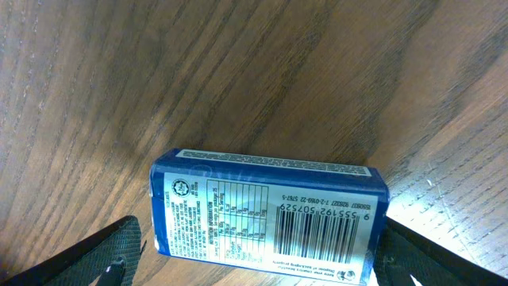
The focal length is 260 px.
- From the tips of the fingers, how far is it to the blue packet, in millimetres?
- 18 mm
